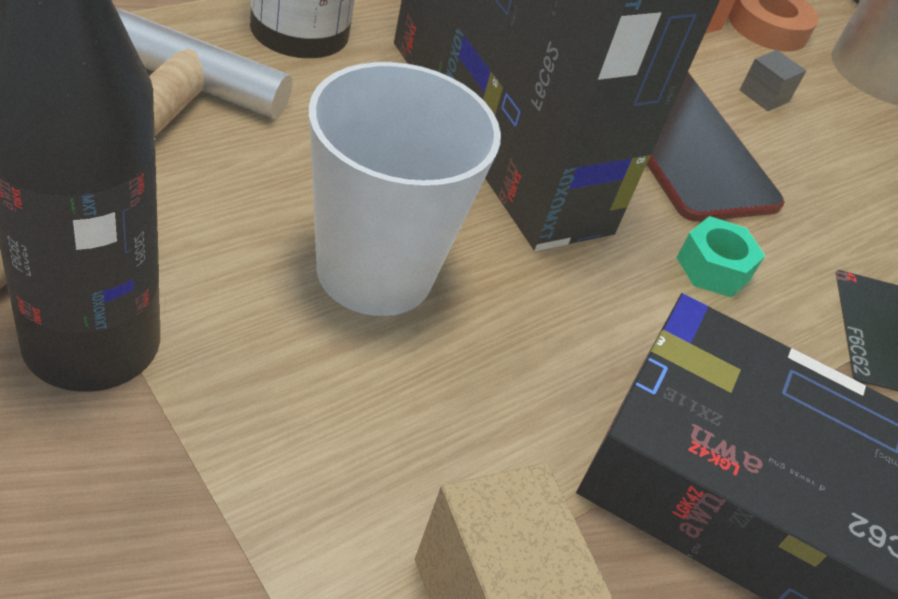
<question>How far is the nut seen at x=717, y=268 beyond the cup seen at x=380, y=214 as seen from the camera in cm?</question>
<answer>11.1 centimetres</answer>
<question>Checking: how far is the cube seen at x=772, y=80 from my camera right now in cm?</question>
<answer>67.0 centimetres</answer>
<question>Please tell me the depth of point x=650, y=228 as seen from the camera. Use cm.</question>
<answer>57.1 centimetres</answer>
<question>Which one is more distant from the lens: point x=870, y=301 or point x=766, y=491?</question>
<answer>point x=870, y=301</answer>
